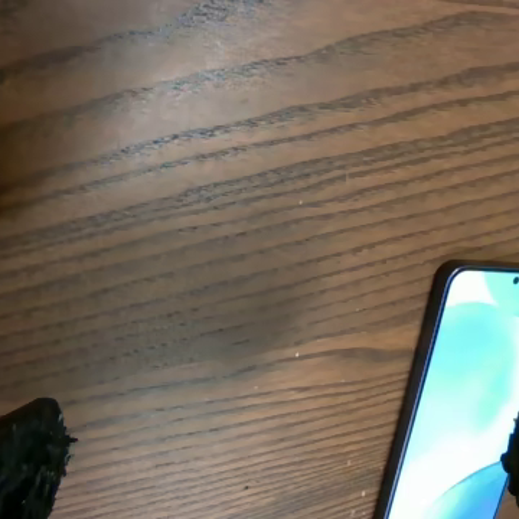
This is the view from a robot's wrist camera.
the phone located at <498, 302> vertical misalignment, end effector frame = 3.2 cm down.
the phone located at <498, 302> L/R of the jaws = Right.
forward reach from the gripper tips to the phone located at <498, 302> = 10.2 cm.
